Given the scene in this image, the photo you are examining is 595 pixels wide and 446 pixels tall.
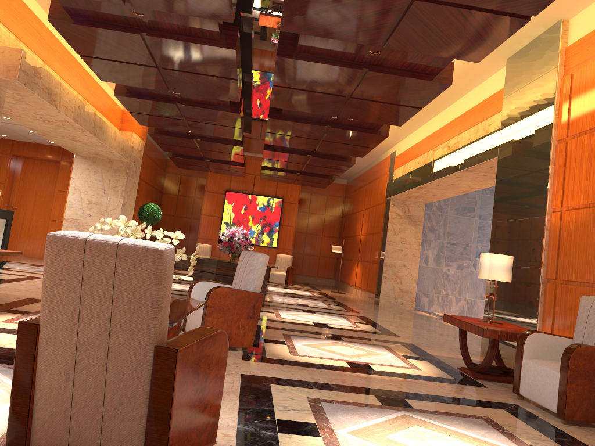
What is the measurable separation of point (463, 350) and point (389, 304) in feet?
24.3

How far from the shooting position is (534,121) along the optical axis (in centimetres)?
645

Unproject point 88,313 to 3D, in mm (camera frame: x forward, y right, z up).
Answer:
(2059, -835, -444)

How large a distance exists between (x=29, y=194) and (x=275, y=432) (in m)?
13.4

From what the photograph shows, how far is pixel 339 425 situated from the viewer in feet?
10.2

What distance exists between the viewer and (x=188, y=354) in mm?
2054

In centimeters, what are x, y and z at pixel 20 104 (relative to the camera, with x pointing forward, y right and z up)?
(794, -427, 151)

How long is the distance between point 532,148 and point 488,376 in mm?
2878

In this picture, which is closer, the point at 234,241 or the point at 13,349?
the point at 13,349

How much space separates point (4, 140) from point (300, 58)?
35.9 feet

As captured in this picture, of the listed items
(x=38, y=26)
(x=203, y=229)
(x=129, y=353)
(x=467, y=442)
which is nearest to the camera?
(x=129, y=353)

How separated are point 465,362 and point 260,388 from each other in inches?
108

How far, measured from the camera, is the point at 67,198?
12500mm

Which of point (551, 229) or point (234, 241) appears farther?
point (234, 241)

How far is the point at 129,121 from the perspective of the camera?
1276 centimetres

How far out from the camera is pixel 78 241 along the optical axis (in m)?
2.07

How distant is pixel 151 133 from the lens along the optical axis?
38.2 feet

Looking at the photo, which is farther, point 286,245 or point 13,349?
point 286,245

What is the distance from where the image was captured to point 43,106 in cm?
786

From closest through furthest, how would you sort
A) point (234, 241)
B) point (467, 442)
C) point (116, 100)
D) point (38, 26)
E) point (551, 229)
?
1. point (467, 442)
2. point (551, 229)
3. point (38, 26)
4. point (234, 241)
5. point (116, 100)

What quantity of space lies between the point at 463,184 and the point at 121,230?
25.4 feet

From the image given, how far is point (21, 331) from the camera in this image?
2134 millimetres

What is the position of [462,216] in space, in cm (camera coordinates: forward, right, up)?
(1348, 433, -36)
